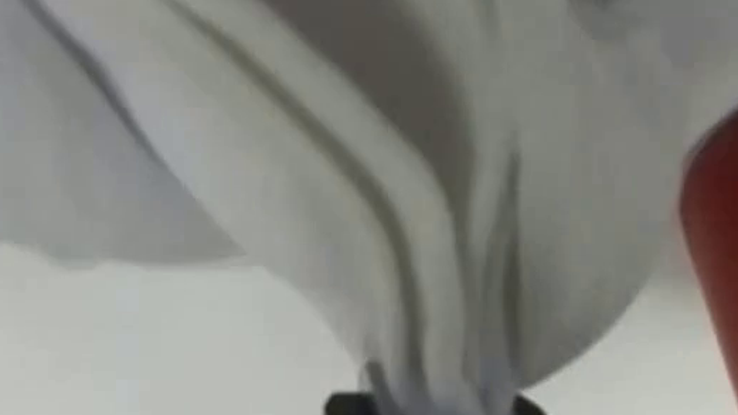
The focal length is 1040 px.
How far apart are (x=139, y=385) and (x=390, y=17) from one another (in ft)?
0.627

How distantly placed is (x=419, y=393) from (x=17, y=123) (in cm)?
10.5

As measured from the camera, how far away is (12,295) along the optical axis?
265mm

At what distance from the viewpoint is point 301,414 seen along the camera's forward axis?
1.140 ft

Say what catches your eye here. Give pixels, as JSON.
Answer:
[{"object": "white towel", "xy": [257, 125]}]

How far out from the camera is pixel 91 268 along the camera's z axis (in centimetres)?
25.9

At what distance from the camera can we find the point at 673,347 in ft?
1.093

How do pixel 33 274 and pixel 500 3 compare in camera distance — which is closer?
pixel 500 3

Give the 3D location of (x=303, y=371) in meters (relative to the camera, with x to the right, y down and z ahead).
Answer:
(-0.020, 0.051, 0.321)

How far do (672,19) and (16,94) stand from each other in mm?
127

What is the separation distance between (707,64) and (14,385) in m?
0.213

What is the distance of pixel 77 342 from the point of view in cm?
29.0

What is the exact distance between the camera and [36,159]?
216 mm

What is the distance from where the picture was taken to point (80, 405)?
1.071 feet

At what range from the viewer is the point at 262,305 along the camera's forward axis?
0.933ft

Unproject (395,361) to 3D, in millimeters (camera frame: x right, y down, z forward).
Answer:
(4, 22, 149)
